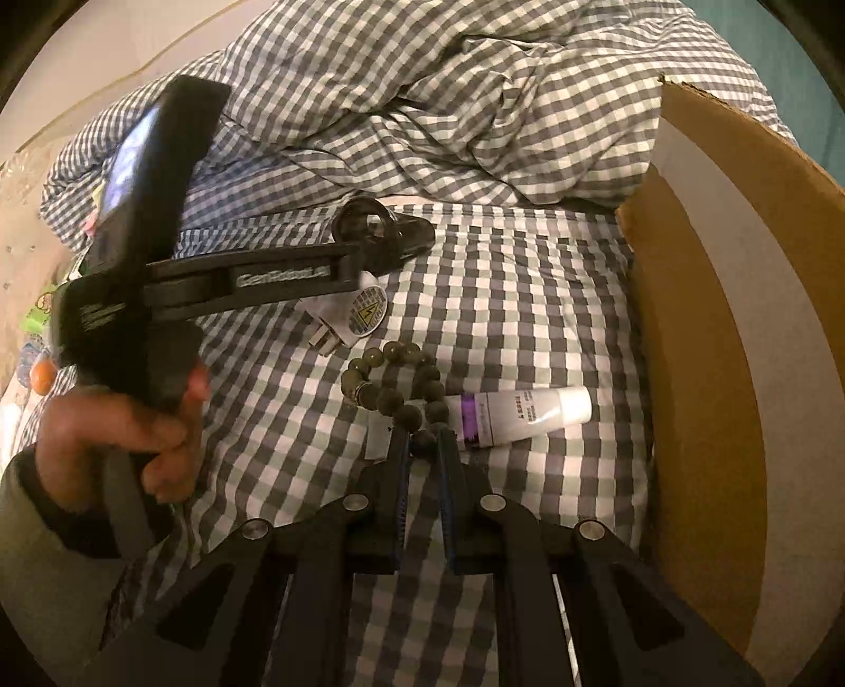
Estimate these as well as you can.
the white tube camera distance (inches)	5.9
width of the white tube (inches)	0.9
